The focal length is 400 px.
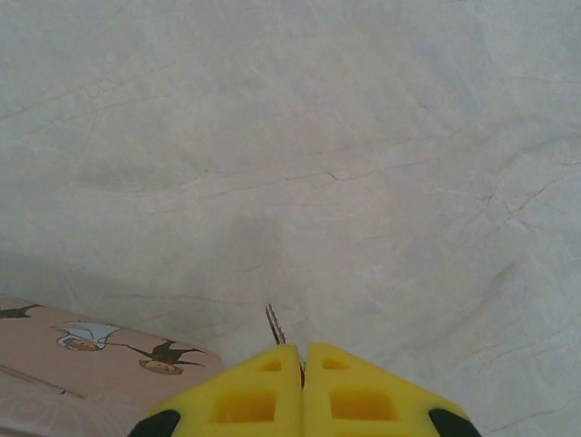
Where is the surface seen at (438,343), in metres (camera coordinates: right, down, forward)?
(0.067, 0.056, 0.178)

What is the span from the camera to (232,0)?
17.6 cm

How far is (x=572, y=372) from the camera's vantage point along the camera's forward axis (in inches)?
7.26

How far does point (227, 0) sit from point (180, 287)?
0.127 m

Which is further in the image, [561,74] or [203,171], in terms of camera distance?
[561,74]

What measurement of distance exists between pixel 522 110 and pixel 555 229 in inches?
2.33

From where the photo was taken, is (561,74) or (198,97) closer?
(198,97)

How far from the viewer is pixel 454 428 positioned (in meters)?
0.058

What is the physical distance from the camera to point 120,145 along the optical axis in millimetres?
167

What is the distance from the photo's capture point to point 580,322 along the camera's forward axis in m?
0.186

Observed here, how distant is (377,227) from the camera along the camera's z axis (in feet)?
0.582

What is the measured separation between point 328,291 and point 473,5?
0.154 m

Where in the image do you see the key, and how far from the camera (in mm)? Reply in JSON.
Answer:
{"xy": [275, 325], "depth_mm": 170}

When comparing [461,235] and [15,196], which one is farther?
[461,235]

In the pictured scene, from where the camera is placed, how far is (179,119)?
0.170 metres

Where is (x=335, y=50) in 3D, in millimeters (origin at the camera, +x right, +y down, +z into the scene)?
(21, -77, 180)

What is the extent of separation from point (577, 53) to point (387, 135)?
109 millimetres

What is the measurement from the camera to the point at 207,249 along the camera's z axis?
0.553 ft
